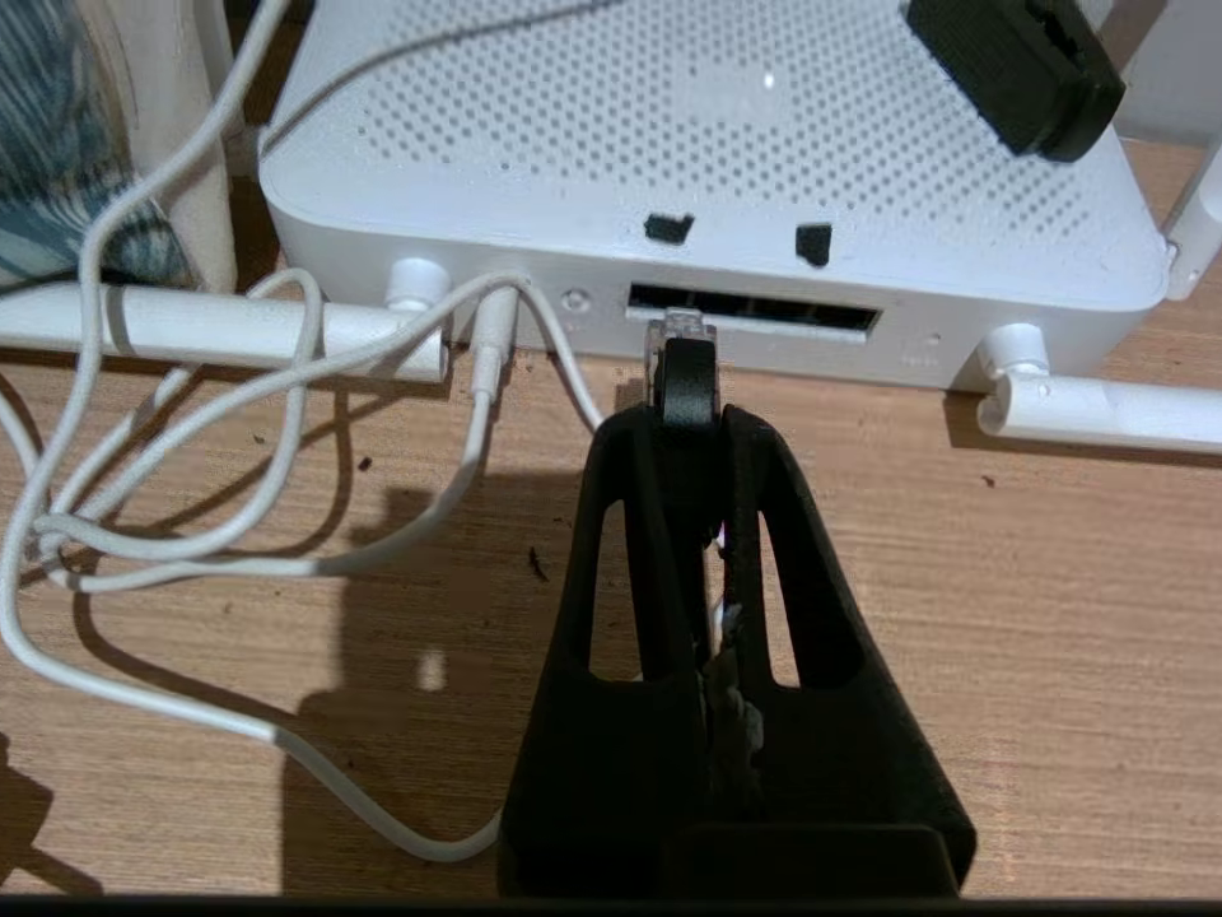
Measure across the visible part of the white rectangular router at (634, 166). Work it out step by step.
Actual size ≈ 19.8 cm
Opposite edges: (267, 130), (1151, 218)
Size in pixels = √((1151 - 267)² + (218 - 130)²) = 888 px
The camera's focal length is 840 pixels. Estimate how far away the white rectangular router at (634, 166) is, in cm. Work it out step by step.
Depth = focal length × actual size / size in pixels = 840 × 19.8 / 888 = 18.7 cm
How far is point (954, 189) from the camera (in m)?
0.187
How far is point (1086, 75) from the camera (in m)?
0.178
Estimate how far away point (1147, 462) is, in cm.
19.8
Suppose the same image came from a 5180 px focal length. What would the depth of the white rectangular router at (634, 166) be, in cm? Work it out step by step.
Depth = focal length × actual size / size in pixels = 5180 × 19.8 / 888 = 115.5 cm
